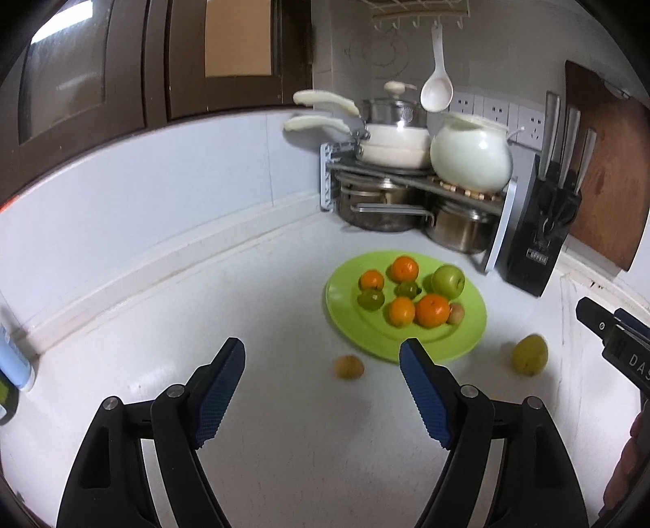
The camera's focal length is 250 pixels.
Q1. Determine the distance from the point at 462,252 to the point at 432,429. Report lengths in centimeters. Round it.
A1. Approx. 45 cm

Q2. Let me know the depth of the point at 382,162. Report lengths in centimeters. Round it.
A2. Approx. 44 cm

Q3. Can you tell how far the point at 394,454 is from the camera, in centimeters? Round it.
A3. Approx. 17 cm

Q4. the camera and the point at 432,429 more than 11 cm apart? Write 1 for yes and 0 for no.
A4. 0

